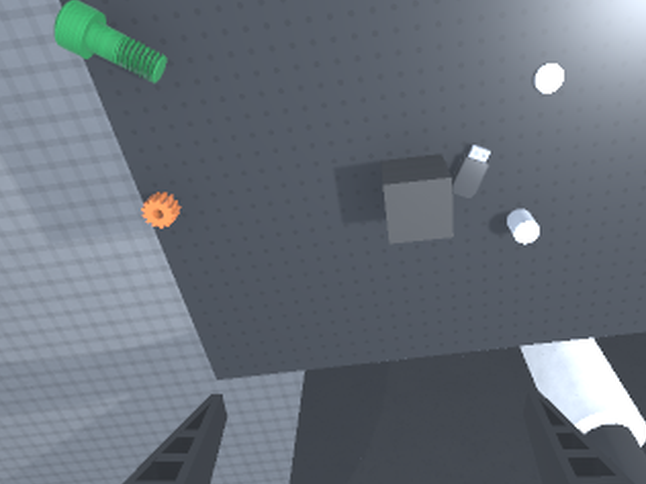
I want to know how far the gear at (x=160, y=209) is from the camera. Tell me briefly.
The depth is 38.6 centimetres.
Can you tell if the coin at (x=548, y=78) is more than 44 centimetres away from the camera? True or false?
False.
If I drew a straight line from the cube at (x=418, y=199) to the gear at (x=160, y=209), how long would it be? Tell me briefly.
About 19.7 centimetres, straight-line.
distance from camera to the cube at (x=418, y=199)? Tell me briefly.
It's 33.1 centimetres away.
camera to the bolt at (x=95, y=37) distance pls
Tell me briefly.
That's 31.9 centimetres.
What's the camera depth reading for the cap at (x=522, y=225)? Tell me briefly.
The camera is 36.1 centimetres from the cap at (x=522, y=225).
